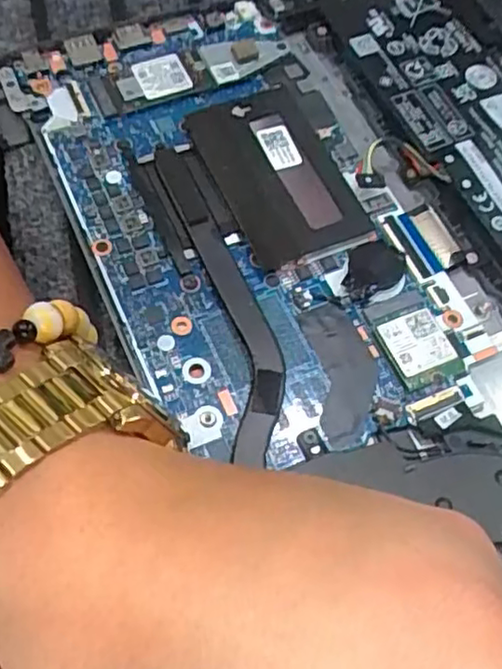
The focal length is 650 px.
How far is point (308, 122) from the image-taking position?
0.888 feet

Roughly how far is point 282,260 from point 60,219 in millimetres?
86

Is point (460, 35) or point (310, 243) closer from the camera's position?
point (310, 243)

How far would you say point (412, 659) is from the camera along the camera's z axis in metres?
0.100

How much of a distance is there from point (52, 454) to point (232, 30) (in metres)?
0.231

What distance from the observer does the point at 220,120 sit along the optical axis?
26.7cm

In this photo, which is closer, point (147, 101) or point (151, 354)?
point (151, 354)

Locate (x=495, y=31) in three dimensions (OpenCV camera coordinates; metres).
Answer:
(0.110, -0.137, 0.309)

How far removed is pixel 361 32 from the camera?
0.979ft

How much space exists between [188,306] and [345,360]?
0.188 feet

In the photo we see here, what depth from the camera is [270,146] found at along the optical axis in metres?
0.263

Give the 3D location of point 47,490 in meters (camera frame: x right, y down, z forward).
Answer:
(-0.041, 0.032, 0.128)

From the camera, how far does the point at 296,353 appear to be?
0.738 ft

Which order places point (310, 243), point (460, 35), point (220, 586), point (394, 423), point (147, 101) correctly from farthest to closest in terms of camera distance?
1. point (460, 35)
2. point (147, 101)
3. point (310, 243)
4. point (394, 423)
5. point (220, 586)

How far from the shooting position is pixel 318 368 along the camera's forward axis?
8.75 inches

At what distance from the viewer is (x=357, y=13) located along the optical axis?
0.305 metres

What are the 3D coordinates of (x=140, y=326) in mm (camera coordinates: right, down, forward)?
(-38, -3, 224)

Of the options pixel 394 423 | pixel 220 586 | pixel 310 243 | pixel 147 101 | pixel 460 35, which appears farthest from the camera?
pixel 460 35

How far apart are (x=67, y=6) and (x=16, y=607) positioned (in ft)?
0.924

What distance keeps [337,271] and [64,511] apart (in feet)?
0.483

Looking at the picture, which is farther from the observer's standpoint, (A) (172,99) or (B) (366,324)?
(A) (172,99)

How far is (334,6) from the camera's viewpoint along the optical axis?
30.9 centimetres

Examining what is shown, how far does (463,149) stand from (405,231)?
1.75 inches
